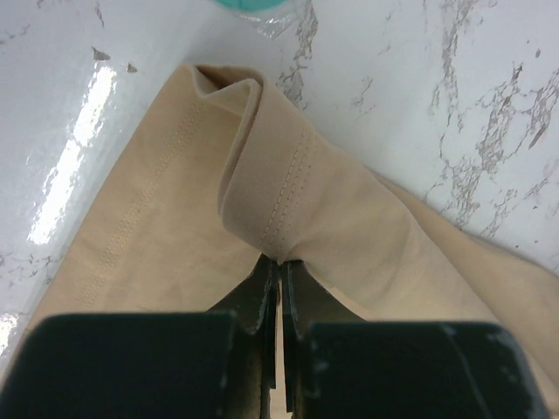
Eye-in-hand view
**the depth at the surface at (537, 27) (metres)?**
0.221 metres.

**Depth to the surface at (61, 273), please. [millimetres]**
182 millimetres.

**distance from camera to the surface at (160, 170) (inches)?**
7.0 inches.

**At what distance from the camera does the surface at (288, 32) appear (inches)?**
6.9 inches.

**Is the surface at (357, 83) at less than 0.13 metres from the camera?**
No.

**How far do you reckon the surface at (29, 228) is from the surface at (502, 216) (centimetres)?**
32.6 centimetres.

